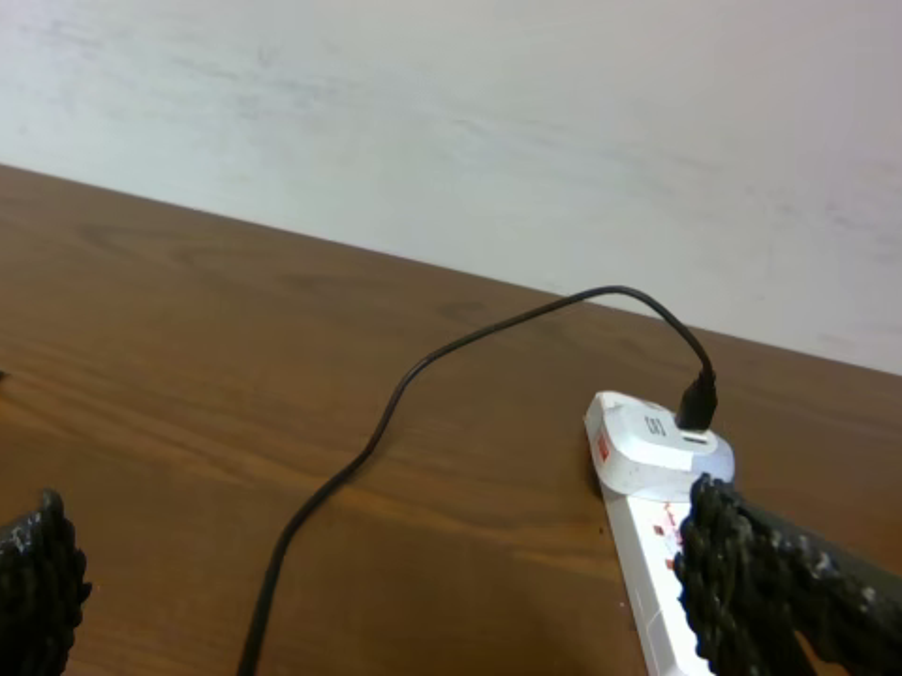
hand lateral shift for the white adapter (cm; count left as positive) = -14.7
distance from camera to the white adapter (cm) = 31.8
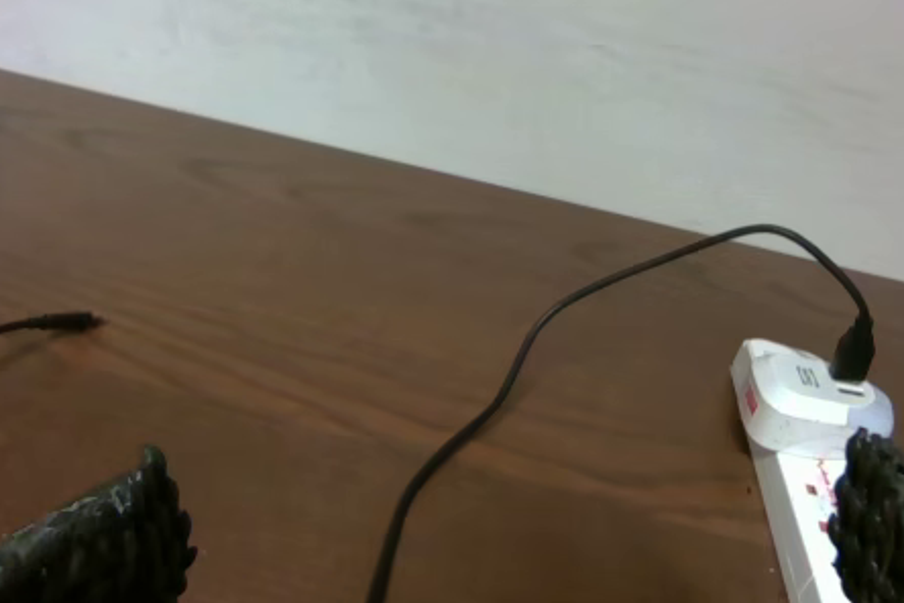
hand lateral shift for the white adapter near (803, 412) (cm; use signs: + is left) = -14.7
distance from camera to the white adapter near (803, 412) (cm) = 31.8
